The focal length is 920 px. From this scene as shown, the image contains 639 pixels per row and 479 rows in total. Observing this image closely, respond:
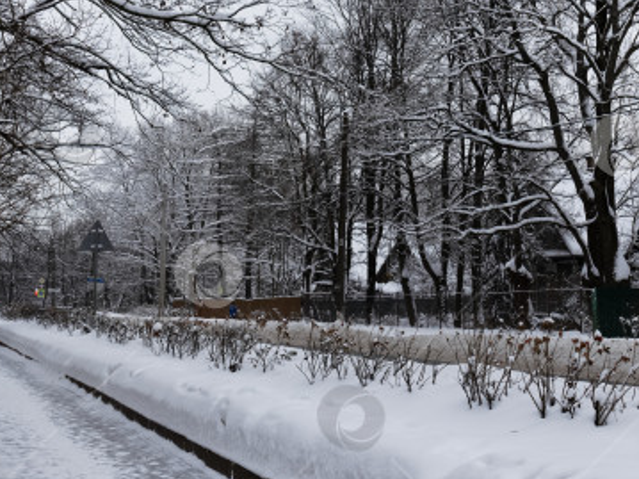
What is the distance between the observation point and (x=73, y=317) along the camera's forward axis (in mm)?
32548

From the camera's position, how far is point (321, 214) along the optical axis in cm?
3948

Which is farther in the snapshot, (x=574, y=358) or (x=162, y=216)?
(x=162, y=216)

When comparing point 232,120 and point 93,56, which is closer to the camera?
point 93,56

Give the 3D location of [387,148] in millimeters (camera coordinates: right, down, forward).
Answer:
(1939, -2621, 26318)

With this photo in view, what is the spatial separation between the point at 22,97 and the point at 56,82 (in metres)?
0.47

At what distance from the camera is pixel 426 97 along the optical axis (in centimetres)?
2478

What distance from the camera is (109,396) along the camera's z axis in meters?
14.7

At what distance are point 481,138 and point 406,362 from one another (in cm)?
1328

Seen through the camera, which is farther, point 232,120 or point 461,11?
point 232,120

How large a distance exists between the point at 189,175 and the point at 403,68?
70.7 ft

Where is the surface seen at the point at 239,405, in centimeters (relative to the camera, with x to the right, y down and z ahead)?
(-82, 168, 960)

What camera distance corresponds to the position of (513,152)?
28.8 metres

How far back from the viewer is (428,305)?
2982cm

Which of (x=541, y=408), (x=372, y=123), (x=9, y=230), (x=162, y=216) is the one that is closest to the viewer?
(x=541, y=408)

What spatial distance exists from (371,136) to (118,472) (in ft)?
60.7

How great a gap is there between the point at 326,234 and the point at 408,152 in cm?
1451

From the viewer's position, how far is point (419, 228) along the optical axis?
25.9 m

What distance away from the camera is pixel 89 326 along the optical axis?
2828cm

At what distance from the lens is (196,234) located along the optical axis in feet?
179

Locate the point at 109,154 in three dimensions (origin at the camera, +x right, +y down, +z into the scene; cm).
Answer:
(-308, -126, 1344)

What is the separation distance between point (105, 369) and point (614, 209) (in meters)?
13.3

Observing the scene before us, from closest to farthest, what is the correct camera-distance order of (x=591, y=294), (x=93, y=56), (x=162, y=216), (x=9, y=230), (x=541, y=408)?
1. (x=541, y=408)
2. (x=9, y=230)
3. (x=93, y=56)
4. (x=591, y=294)
5. (x=162, y=216)
